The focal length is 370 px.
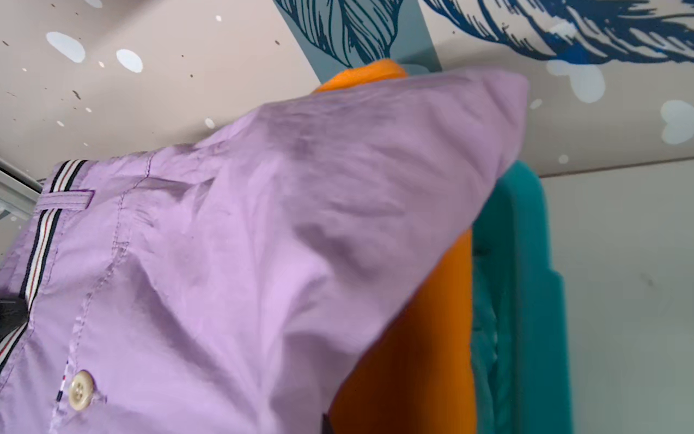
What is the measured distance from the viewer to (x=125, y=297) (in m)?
0.163

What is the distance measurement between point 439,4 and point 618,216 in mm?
166

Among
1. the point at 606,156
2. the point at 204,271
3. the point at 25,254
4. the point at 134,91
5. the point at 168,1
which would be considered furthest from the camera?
the point at 134,91

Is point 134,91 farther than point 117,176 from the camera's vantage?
Yes

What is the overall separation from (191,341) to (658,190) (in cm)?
28.4

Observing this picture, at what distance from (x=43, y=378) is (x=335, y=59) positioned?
0.835ft

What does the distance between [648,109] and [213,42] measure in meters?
0.293

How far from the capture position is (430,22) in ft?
0.784

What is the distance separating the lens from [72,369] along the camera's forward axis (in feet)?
0.520

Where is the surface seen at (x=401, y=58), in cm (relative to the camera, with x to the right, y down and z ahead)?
(3.5, -10.1, 26.1)

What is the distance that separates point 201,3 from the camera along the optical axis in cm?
24.6

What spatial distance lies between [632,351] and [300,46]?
0.261 m

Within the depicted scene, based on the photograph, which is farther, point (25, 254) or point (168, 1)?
point (168, 1)

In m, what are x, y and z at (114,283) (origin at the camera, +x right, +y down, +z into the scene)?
(-0.120, 0.032, 0.172)

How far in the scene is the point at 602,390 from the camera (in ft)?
0.709

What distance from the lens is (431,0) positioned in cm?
22.9

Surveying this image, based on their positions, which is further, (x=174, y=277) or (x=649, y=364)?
(x=649, y=364)

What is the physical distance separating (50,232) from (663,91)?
1.264 feet

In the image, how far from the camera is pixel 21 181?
48.5 centimetres

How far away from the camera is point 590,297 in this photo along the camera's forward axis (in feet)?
0.792

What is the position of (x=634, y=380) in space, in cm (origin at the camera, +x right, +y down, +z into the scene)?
(14.5, 7.9, 21.3)

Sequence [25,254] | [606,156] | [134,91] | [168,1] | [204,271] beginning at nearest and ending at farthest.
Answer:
1. [204,271]
2. [25,254]
3. [168,1]
4. [606,156]
5. [134,91]

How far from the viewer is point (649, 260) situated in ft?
0.787
